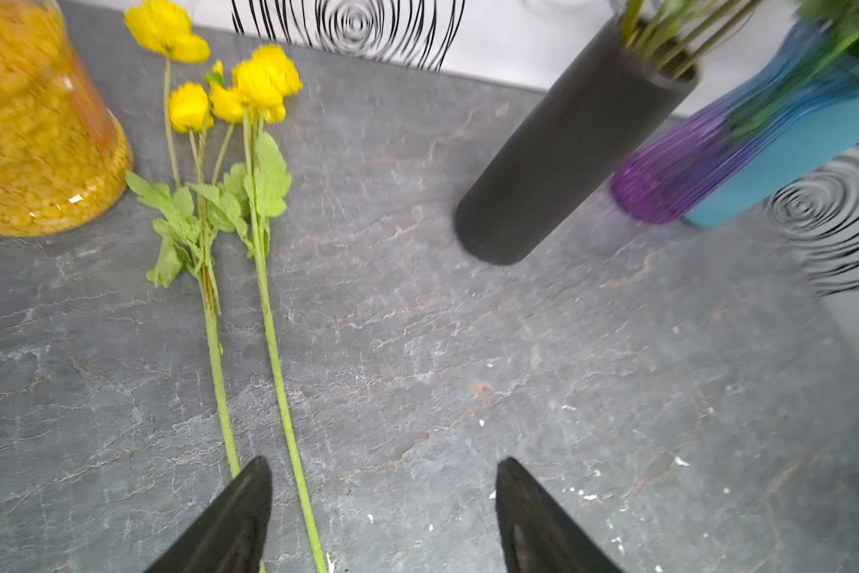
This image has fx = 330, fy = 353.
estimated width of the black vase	7.8 cm
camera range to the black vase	21.9 cm
